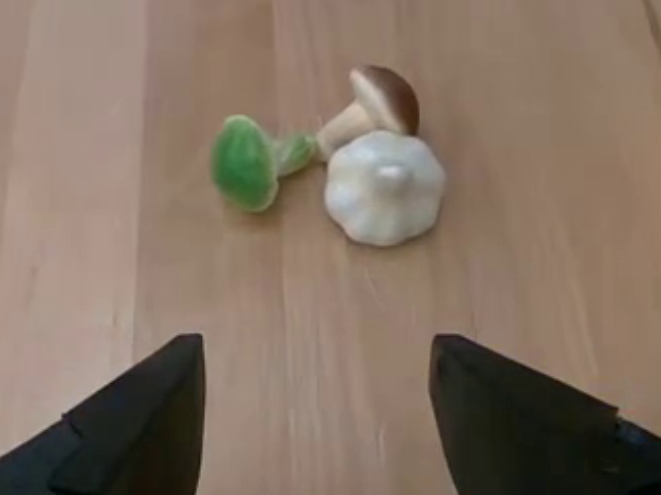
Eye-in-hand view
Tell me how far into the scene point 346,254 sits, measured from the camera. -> Roughly 217 millimetres.
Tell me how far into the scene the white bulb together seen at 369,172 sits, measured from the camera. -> Roughly 200 millimetres.
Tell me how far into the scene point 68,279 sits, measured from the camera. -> Roughly 207 millimetres.
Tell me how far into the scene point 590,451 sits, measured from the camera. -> Roughly 70 millimetres.
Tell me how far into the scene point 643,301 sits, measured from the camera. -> Roughly 216 millimetres.
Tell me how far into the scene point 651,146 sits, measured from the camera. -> Roughly 239 millimetres.
